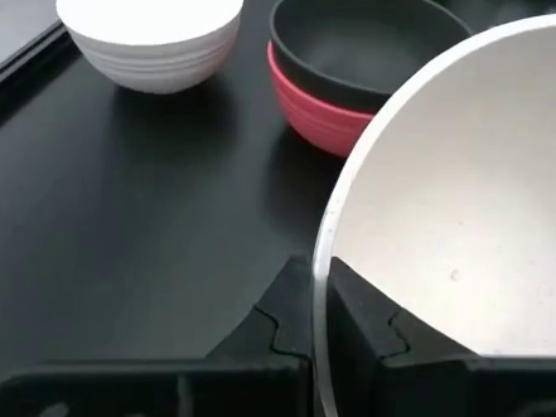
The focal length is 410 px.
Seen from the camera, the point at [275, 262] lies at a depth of 28.1 centimeters.
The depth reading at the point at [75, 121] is 35.3 centimeters.
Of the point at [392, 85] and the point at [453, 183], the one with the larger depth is the point at [392, 85].
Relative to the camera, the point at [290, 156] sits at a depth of 34.5 centimeters.
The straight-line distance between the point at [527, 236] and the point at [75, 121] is 34.8 centimeters.
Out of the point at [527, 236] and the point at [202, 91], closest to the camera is the point at [527, 236].
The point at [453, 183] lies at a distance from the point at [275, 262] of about 16.1 centimeters.
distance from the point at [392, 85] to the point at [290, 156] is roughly 11.0 centimeters
